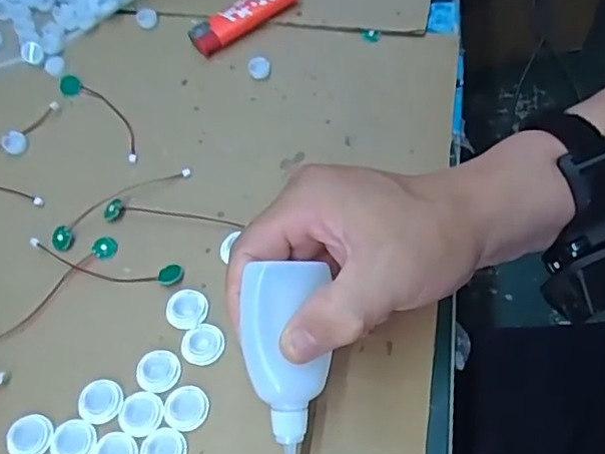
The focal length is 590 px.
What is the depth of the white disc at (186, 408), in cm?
30.1
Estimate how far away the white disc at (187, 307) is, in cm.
32.6
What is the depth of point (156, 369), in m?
0.309
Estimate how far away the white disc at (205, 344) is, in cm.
31.6
